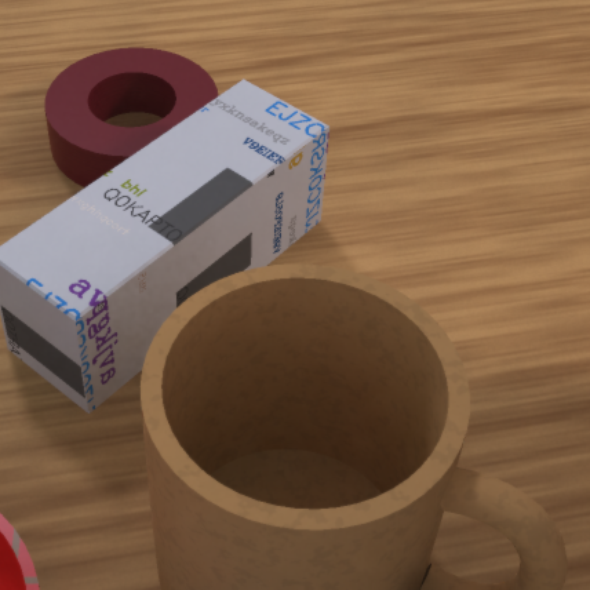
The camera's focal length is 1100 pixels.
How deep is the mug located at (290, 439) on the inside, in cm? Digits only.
7.1

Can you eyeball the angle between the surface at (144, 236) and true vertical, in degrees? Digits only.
90

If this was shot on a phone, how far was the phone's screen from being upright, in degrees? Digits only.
48

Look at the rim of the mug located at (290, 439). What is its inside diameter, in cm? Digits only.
6.2

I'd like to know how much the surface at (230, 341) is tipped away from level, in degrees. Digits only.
90

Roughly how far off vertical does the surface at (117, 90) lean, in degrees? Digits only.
0

